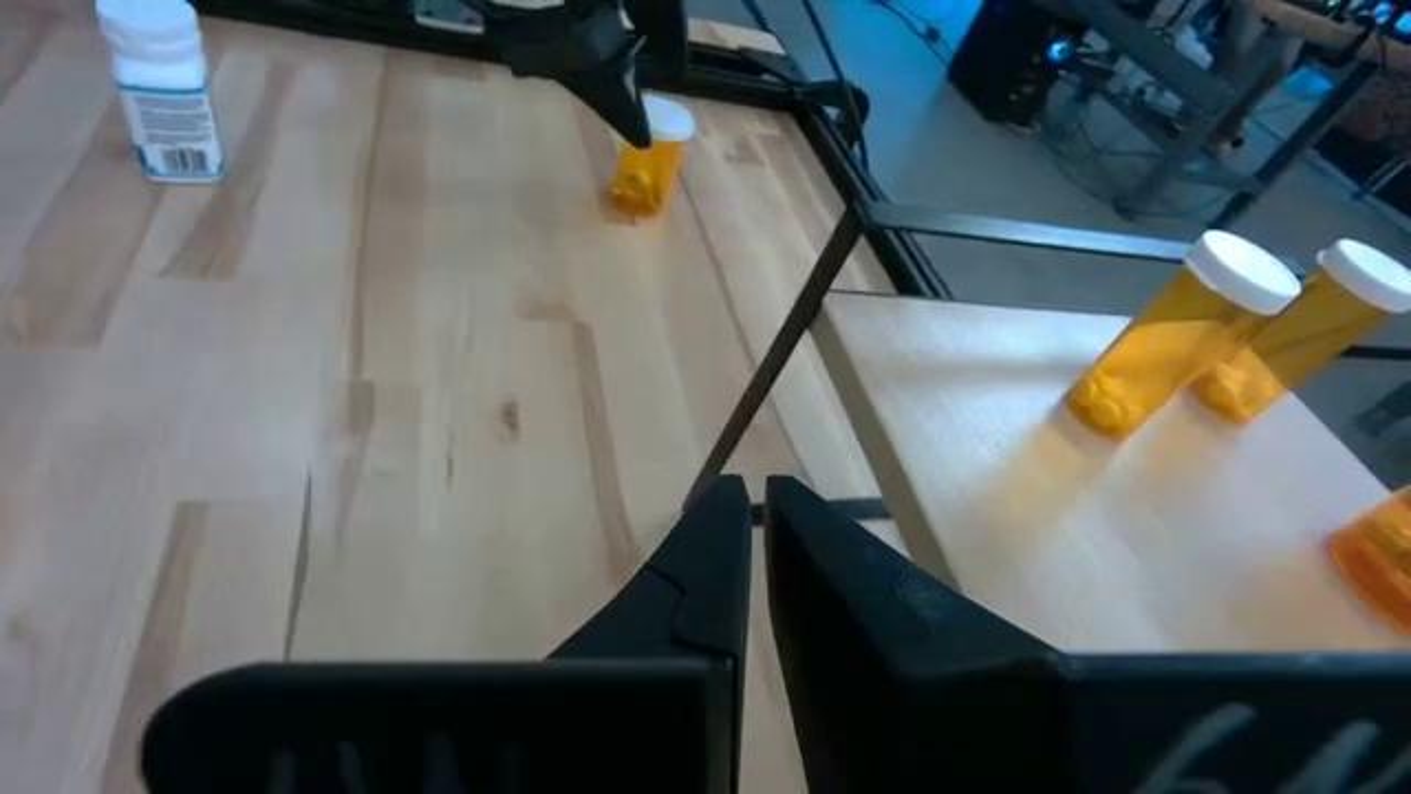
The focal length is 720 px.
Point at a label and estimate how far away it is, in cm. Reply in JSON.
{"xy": [168, 113], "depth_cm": 35.7}
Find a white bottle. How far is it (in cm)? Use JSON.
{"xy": [179, 164], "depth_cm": 37.7}
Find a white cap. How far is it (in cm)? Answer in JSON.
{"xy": [1237, 267], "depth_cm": 17.9}
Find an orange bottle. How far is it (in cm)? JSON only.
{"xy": [1370, 548], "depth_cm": 20.4}
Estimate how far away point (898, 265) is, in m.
0.516
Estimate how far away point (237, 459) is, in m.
0.290
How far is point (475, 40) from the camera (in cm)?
56.1
